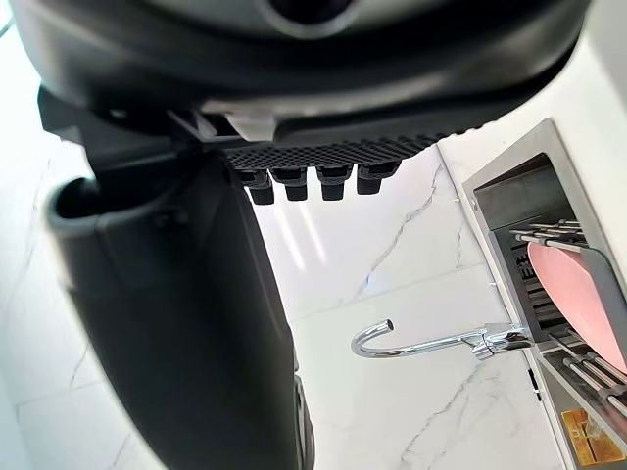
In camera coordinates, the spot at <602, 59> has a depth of 6.8 in.
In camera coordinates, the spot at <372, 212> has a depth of 28.5 in.
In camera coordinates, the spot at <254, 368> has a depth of 2.4 in.
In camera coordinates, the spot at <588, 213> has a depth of 9.6 in.
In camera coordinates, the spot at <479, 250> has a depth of 26.0 in.
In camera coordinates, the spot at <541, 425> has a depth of 25.4 in.
